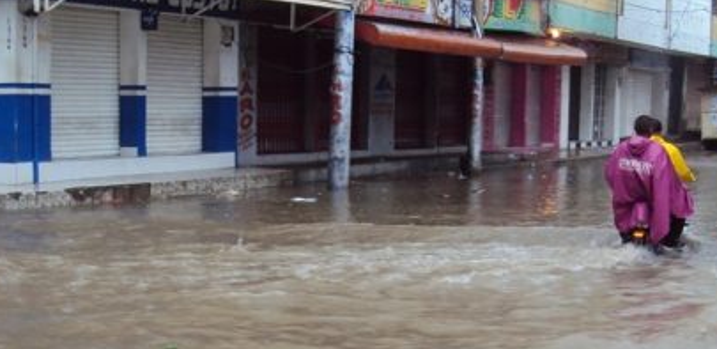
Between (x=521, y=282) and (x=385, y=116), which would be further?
(x=385, y=116)

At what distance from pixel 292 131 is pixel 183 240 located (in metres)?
9.20

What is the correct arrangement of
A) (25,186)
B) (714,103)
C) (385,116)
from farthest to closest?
(714,103) → (385,116) → (25,186)

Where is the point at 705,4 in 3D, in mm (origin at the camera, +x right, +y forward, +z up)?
(12255, 36864, 6002)

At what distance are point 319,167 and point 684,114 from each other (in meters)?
24.9

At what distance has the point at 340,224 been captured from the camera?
12.7 m

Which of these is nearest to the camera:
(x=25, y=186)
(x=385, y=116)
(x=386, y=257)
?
(x=386, y=257)

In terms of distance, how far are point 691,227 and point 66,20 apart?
887 centimetres

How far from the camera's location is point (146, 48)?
16094 millimetres

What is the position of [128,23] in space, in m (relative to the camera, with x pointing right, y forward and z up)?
(-3.42, 15.83, 2.24)

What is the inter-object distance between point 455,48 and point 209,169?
5397 mm

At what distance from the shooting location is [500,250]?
10.4 m

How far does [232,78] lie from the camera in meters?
17.8

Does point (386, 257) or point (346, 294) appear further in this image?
point (386, 257)

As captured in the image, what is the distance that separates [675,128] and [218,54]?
87.1 ft

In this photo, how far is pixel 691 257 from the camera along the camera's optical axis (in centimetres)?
1015

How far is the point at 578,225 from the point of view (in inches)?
516

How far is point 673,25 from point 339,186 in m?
20.7

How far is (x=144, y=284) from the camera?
8.54 metres

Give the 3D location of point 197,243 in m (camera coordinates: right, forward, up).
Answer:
(-1.65, 10.91, -0.71)

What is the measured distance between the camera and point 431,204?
15.5 metres

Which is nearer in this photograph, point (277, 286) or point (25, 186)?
point (277, 286)

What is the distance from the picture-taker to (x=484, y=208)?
1524cm
